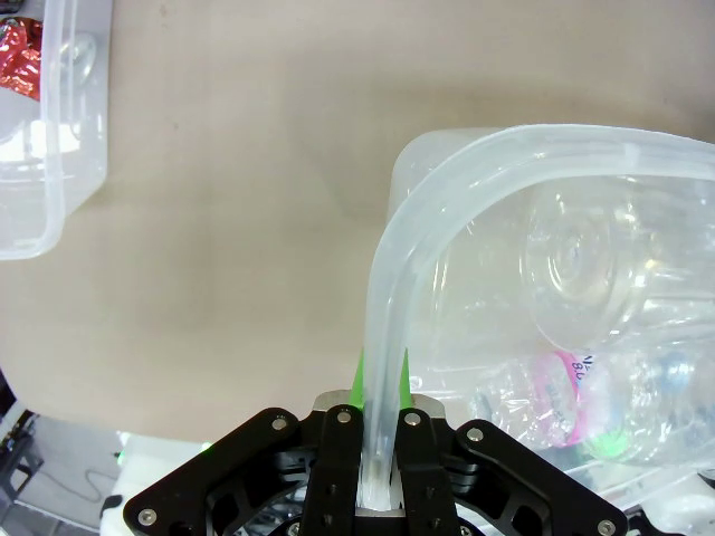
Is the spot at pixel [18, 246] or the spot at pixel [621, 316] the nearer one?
the spot at pixel [18, 246]
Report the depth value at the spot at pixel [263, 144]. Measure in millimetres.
around 278 millimetres
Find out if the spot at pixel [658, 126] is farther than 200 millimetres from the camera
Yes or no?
yes
